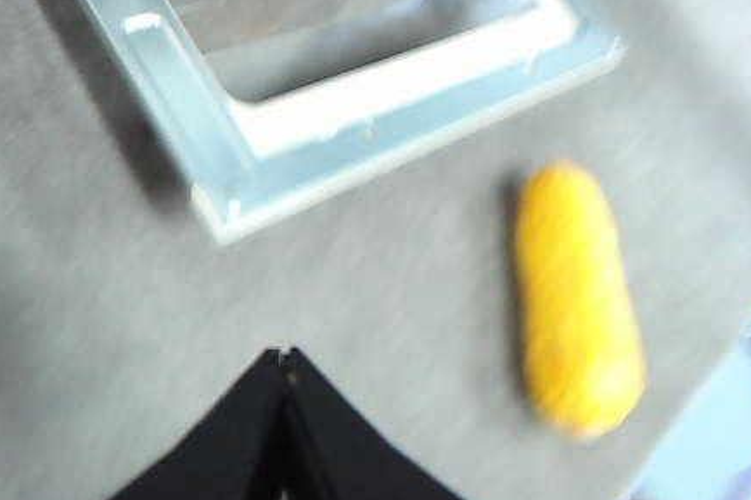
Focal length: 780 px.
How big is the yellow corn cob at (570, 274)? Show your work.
Actual size ~ 13.5 cm
Endpoints: (554, 163), (593, 435)
Apparent size = sqrt((593 - 554)**2 + (435 - 163)**2) = 275 px
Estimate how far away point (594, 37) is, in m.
0.43
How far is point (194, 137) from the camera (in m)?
0.27
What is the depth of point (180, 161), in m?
0.27
